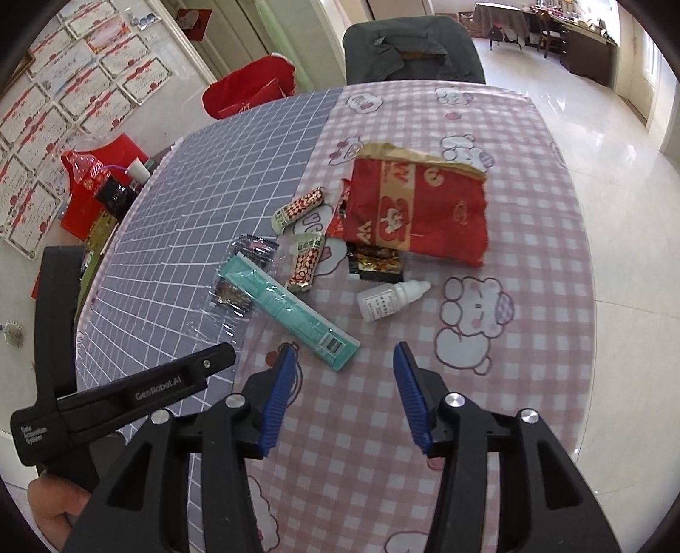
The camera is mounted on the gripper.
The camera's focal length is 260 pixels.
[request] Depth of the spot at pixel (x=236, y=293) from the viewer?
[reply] Around 27.3 cm
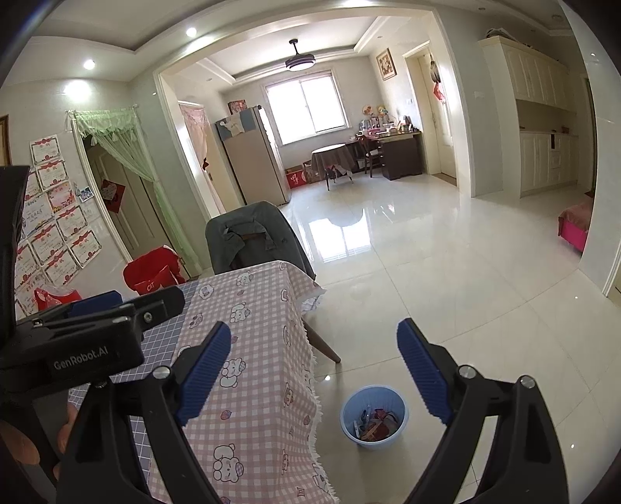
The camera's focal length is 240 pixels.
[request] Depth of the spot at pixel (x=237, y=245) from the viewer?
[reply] Around 140.7 cm
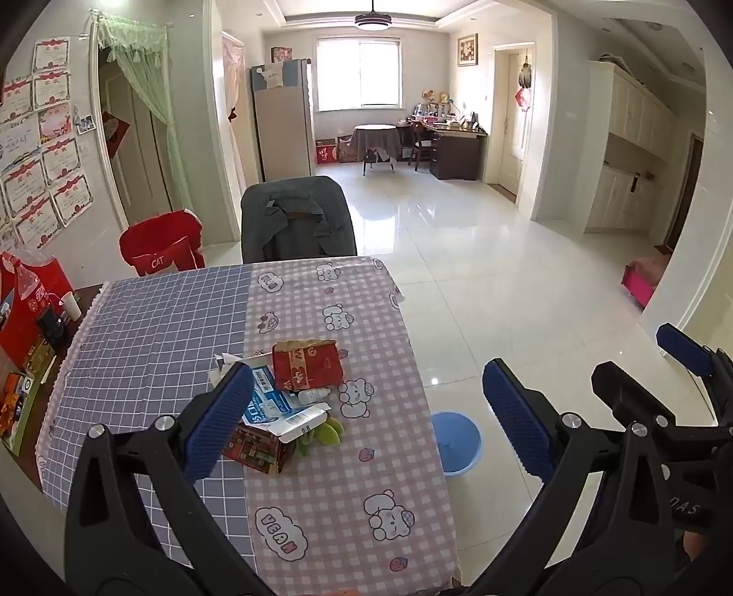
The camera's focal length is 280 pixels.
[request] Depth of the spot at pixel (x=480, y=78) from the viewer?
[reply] Around 311.3 cm
